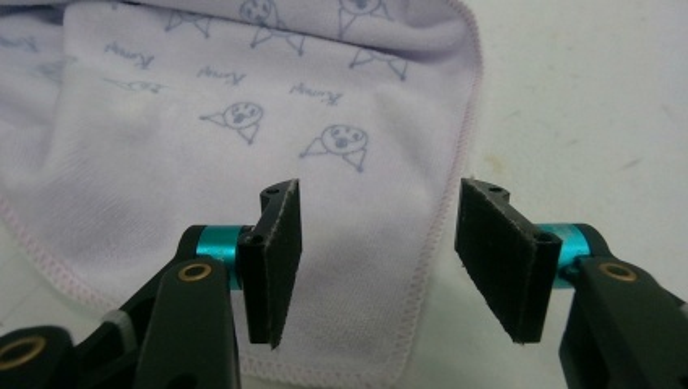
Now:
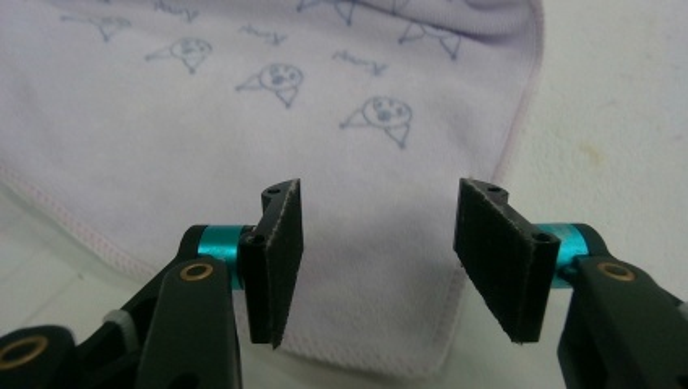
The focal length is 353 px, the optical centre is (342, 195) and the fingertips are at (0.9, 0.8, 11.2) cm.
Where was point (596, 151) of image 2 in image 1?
[498, 160]
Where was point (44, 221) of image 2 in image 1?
out of view
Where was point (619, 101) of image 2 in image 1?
[522, 111]
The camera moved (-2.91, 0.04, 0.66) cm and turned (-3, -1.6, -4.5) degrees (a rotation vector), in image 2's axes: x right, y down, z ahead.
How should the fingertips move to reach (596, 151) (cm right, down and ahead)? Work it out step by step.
Same point in image 1: (498, 160)
Lens distortion: small
Corrected for the turn = (498, 160) rotated by (3, 1.6, 4.5) degrees = (514, 154)
Shift in x = 514 - 596 = -82 px
Pixels from centre = 514 - 342 = 172 px
Depth = (focal length * move right - pixels from centre * move ahead) / shift = (353 * (-2.91) - 172 * 0.66) / (-82) = (-1027.23 - 113.52) / (-82) = -1140.75 / (-82) = 13.9 cm
Right of the camera = (x - centre x) * depth / focal length = (596 - 342) * 13.9 / 353 = 10.0 cm
Down from the camera = (y - centre y) * depth / focal length = (151 - 195) * 13.9 / 353 = -1.7 cm
From the fingertips = (right, down, depth) - fingertips = (10.0, -1.7, 13.9) - (0.9, 0.8, 11.2) = (9.1, -2.5, 2.7) cm
Between the fingers? no
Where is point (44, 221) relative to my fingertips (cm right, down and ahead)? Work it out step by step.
Same point in image 1: out of view, so can't triangulate
Depth by eye ~ 12.6 cm
Right of the camera ~ -10.8 cm
Down from the camera ~ 0.9 cm
From the fingertips = (right, down, depth) - fingertips = (-10.8, 0.9, 12.6) - (0.9, 0.8, 11.2) = (-11.7, 0.1, 1.4) cm
Between the fingers? no
